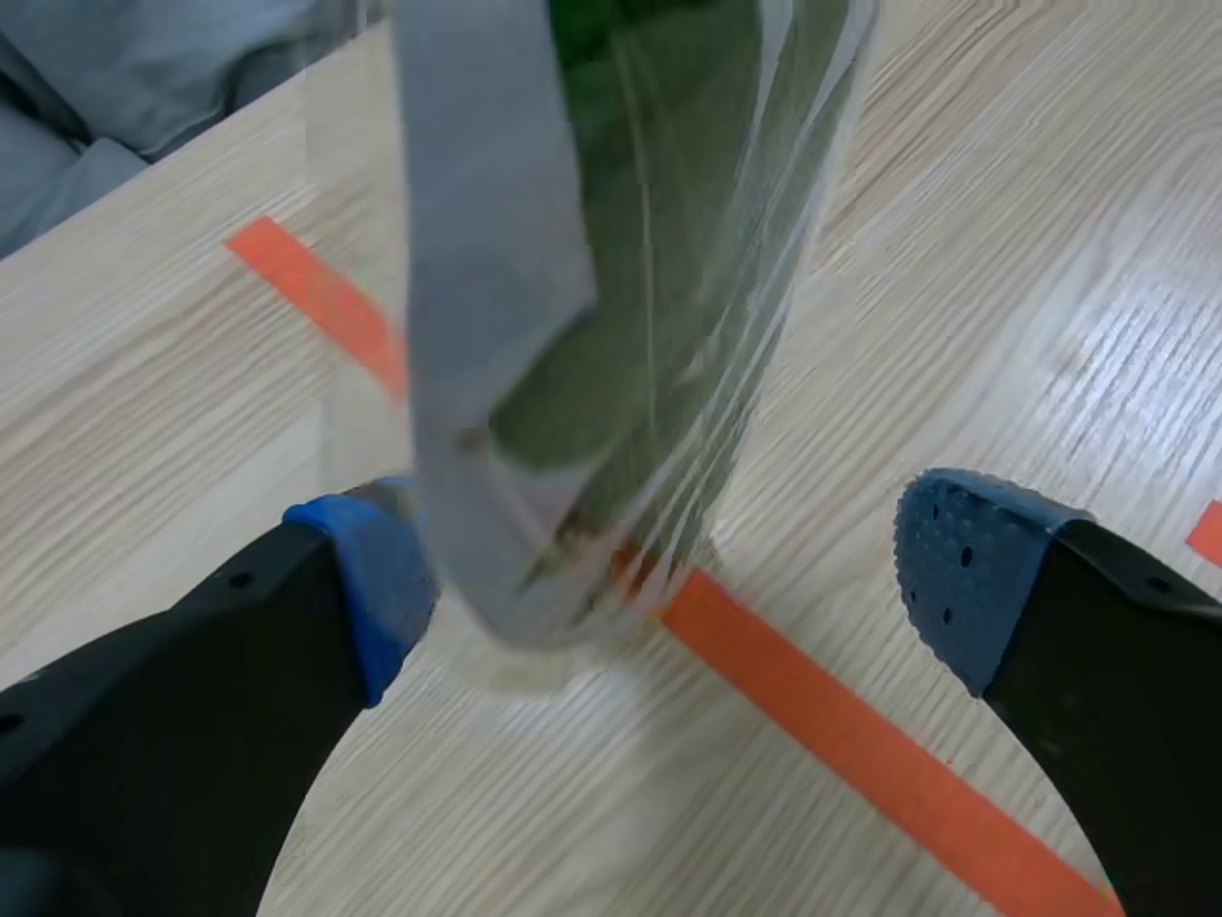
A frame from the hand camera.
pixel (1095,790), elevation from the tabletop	4.7 inches
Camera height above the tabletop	8.2 inches
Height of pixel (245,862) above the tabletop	4.7 inches
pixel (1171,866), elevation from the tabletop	4.9 inches
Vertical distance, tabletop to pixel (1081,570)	5.0 inches
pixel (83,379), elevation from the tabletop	0.0 inches
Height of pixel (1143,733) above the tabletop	5.1 inches
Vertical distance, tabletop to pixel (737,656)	0.0 inches
